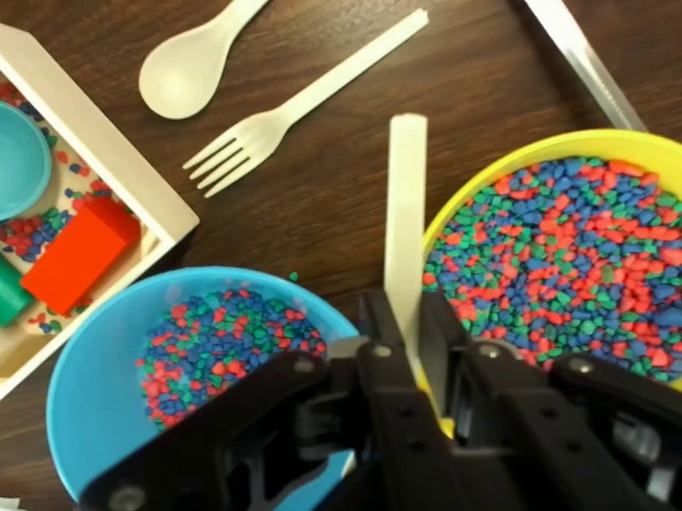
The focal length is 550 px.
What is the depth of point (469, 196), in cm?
26.2
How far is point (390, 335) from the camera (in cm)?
13.8
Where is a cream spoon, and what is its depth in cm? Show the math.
Position in the image: (408, 194)
Opposite edges: (384, 252), (423, 252)
Size in the image = 423 - 384 = 39 px
Real size ≈ 1.2 cm
Depth = focal length × real size / size in the image = 550 × 1.2 / 39 = 16.9 cm
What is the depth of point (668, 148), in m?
0.239
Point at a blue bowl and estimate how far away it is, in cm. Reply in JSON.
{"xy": [94, 386], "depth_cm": 29.8}
